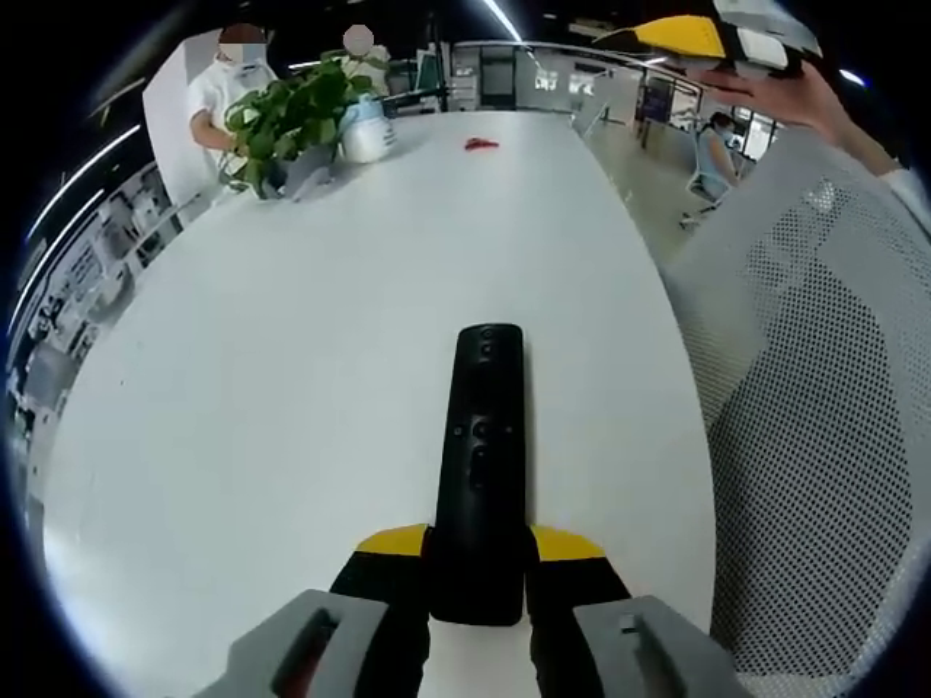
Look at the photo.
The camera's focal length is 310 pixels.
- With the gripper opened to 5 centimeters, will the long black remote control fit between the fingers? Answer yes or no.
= Yes
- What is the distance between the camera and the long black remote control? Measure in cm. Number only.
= 9.8
